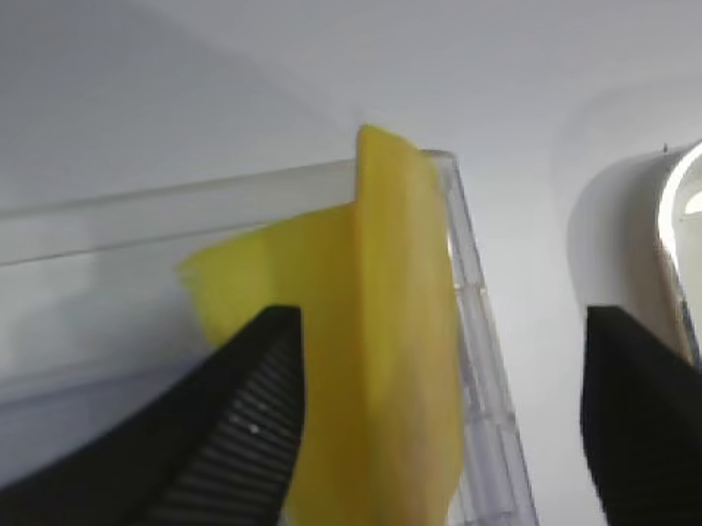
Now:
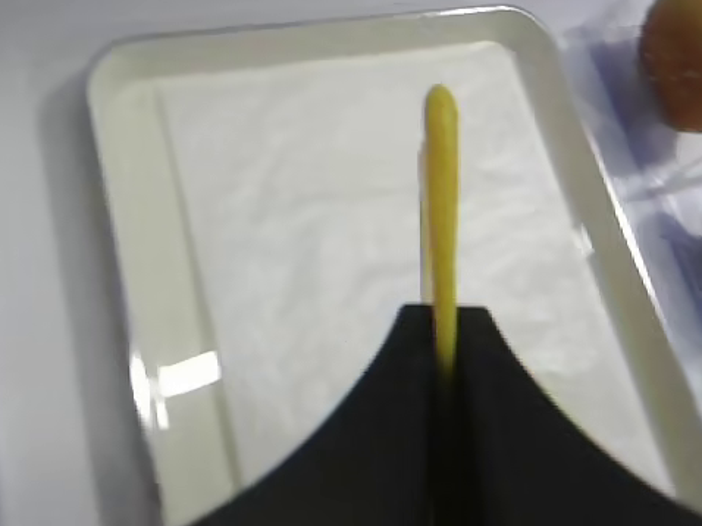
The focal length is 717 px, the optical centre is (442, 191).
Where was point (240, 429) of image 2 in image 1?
out of view
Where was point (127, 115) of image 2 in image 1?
[680, 230]
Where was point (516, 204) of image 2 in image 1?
out of view
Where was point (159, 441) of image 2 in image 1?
out of view
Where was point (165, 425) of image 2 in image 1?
out of view
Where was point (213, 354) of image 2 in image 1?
out of view
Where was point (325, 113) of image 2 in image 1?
out of view
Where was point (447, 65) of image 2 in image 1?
out of view
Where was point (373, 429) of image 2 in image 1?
on the gripper
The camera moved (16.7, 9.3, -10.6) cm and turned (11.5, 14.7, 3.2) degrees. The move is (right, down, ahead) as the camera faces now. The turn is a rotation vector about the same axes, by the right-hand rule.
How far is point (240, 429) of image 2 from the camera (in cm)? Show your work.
Match in image 1: out of view, so can't triangulate
Depth by eye ≈ 31.0 cm
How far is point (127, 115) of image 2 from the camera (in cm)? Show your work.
Match in image 1: (680, 230)
Lens distortion: small
Corrected for the turn = (680, 230) rotated by (-11.5, -14.7, -3.2) degrees = (497, 365)
Disparity in x = 497 - 127 = 370 px
Pixels from centre = 497 - 442 = 55 px
Depth = (focal length × move right - pixels from centre × move ahead) / disparity = (717 × 16.7 - 55 × (-10.6)) / 370 = (11973.9 - (-583)) / 370 = 12556.9 / 370 = 33.9 cm
